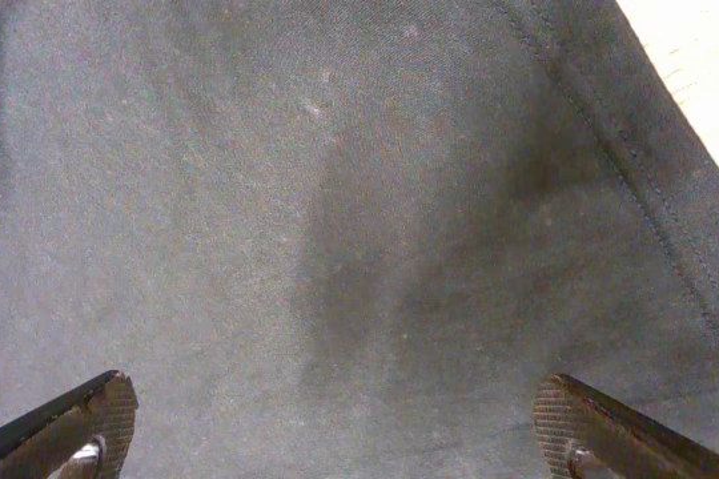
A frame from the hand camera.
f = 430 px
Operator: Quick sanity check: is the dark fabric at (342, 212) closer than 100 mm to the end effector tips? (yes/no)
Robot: yes
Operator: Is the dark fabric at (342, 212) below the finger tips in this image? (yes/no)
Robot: no
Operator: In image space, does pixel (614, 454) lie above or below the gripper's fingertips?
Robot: below
